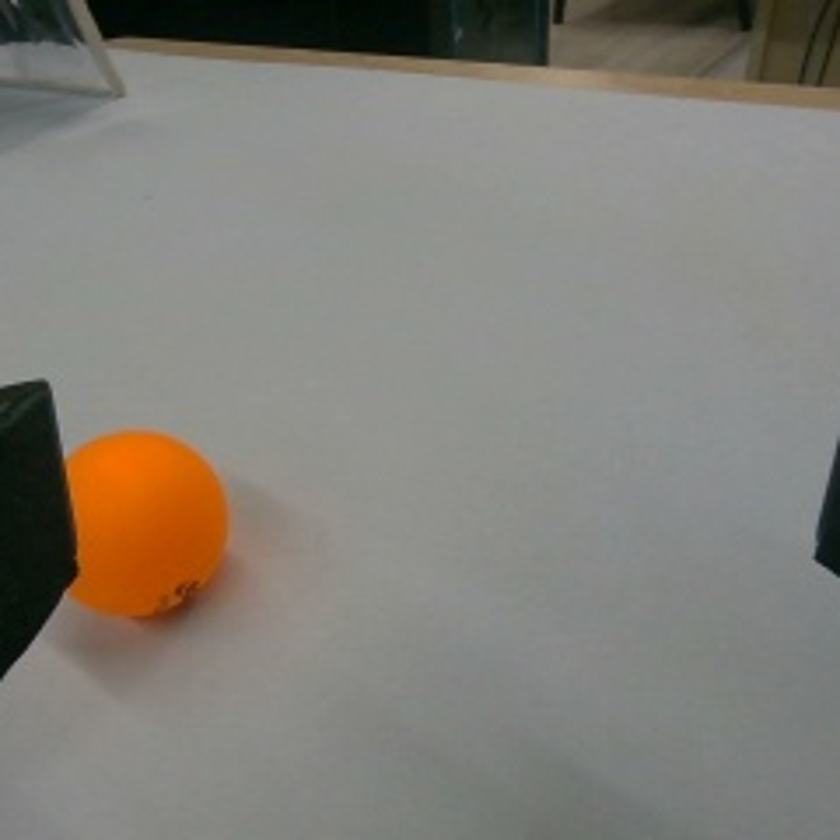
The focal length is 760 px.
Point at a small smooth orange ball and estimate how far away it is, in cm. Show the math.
Position in the image: (141, 481)
Opposite edges: (147, 432), (147, 614)
Span in the image = 614 - 432 = 182 px
True span ≈ 3.8 cm
Depth = focal length · true span / span in the image = 760 · 3.8 / 182 = 15.9 cm
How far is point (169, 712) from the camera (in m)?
0.151
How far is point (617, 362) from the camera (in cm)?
22.2
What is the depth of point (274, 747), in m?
0.142
